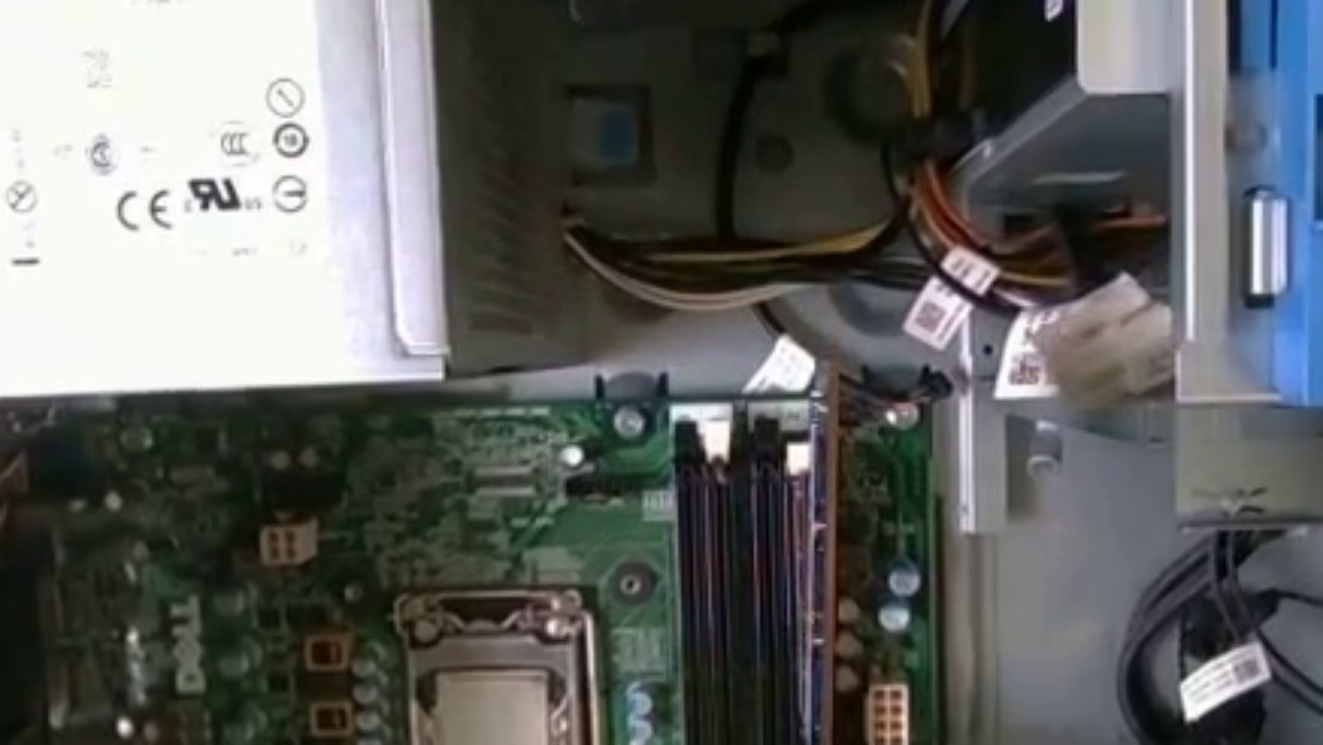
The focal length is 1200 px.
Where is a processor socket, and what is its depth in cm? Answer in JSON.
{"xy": [504, 716], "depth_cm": 32.1}
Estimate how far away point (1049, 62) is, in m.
0.184
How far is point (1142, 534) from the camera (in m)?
0.337
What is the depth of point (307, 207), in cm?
17.2
